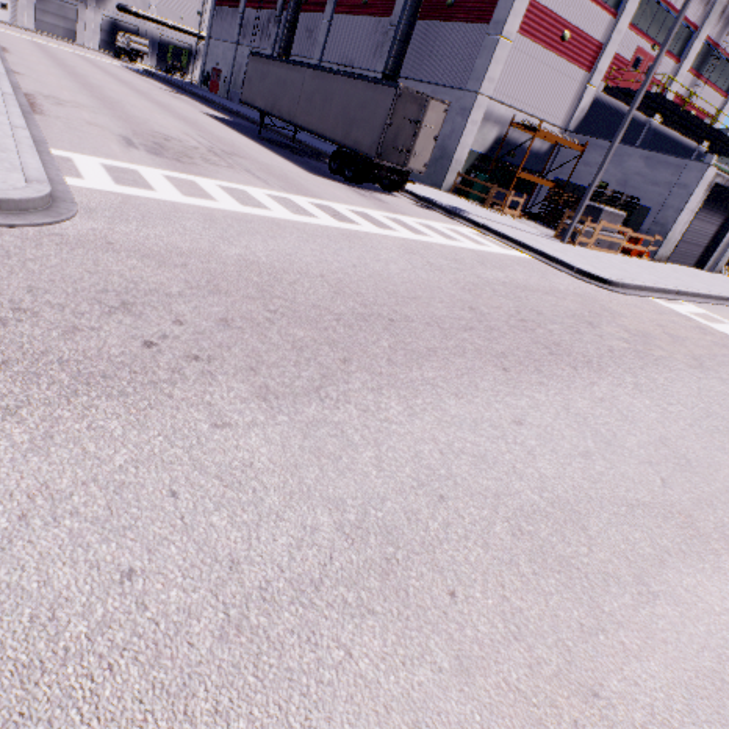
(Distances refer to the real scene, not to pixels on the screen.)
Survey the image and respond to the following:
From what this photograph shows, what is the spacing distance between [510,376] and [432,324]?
1.53m

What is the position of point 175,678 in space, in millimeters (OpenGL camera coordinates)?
(-919, -1511, -2382)

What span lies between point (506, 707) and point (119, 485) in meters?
2.65

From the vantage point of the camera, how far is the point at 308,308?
707cm

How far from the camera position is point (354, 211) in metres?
15.1

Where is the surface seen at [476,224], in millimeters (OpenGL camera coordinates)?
(4269, 5517, -20038)

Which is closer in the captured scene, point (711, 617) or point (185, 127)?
point (711, 617)

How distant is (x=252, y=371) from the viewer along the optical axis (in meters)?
5.07

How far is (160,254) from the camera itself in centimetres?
703

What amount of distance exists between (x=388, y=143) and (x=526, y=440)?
1645 cm

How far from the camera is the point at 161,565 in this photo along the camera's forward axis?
9.35 feet

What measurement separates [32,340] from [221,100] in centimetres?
4520

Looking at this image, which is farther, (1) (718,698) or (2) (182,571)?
(1) (718,698)

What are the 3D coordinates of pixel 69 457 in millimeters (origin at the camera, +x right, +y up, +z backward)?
(-2035, -640, -3263)

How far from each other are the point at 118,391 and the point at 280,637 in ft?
7.92

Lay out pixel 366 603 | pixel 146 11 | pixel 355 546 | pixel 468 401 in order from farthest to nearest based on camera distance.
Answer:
pixel 146 11 → pixel 468 401 → pixel 355 546 → pixel 366 603

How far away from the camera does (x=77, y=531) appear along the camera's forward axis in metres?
2.83

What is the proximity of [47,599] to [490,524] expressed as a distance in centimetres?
320

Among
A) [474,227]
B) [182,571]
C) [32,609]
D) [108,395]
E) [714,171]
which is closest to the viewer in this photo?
[32,609]

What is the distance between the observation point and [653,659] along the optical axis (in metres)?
3.65

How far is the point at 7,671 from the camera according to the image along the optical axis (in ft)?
6.97

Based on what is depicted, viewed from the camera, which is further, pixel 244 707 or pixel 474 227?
pixel 474 227

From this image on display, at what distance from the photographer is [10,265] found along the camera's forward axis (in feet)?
17.3
